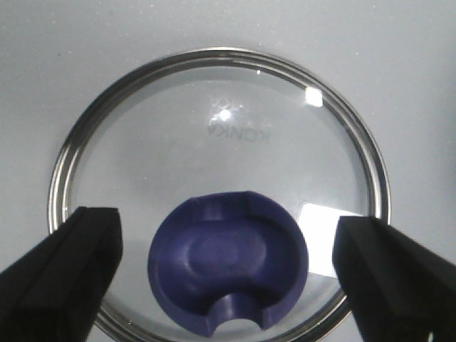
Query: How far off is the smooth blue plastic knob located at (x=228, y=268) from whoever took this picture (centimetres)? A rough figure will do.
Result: Around 14 centimetres.
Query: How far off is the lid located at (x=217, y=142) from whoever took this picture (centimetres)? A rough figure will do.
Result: Around 18 centimetres.
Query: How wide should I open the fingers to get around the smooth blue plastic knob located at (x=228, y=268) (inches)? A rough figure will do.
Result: 2 inches, roughly.
